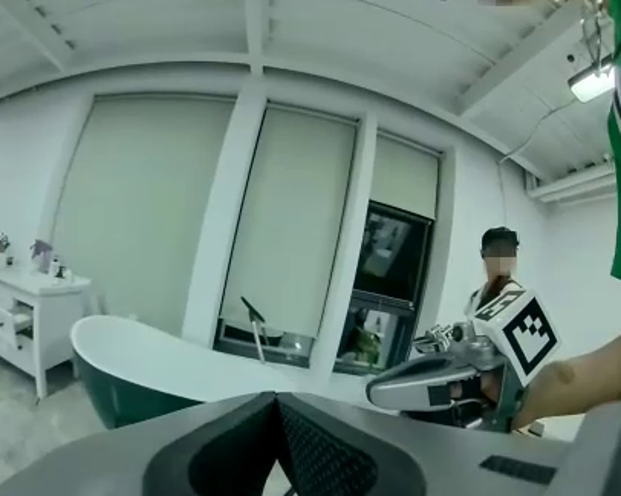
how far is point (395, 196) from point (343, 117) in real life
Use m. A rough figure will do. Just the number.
0.8
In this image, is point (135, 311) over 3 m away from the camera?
no
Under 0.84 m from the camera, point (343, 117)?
no
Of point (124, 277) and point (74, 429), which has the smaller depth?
point (74, 429)
